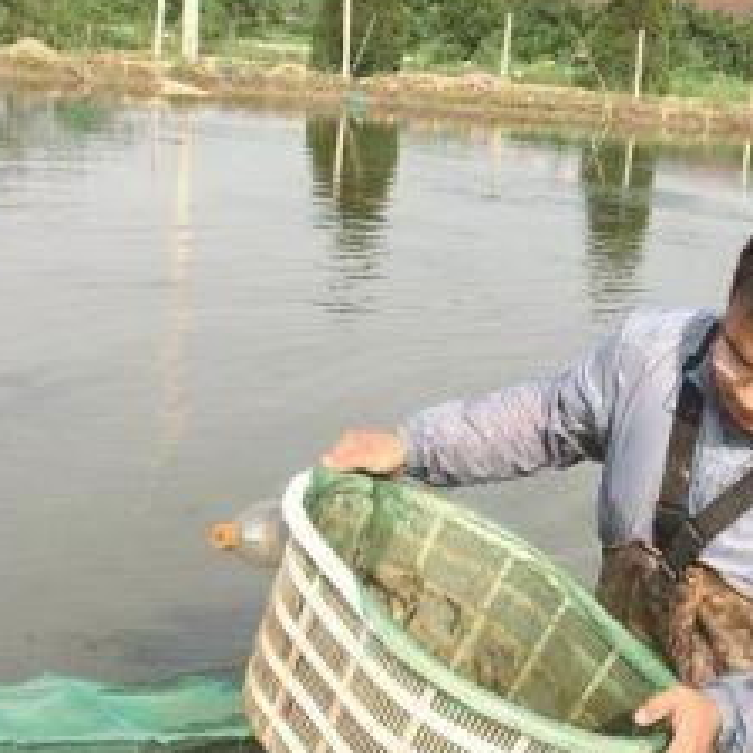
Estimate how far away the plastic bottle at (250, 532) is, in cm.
290.8
